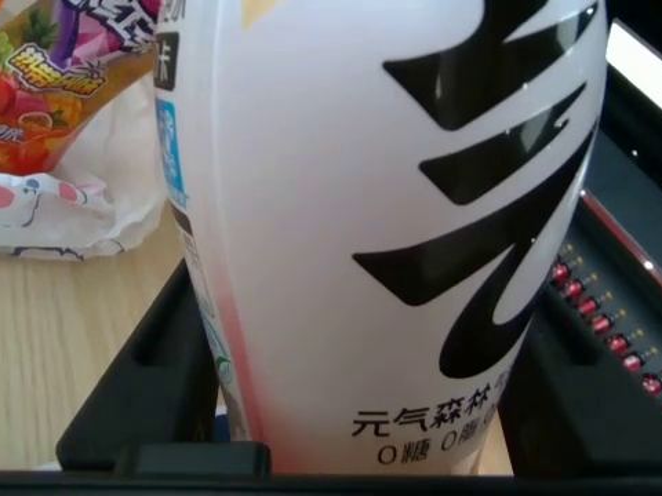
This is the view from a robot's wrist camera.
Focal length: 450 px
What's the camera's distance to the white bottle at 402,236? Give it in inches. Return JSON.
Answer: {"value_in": 2.3}
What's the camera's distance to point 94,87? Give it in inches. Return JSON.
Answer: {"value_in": 8.3}
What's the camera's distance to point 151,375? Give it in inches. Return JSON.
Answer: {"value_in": 2.9}
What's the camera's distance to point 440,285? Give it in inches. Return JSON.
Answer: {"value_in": 2.5}
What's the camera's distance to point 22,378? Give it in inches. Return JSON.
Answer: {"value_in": 7.0}
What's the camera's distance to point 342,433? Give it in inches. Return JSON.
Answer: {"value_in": 3.0}
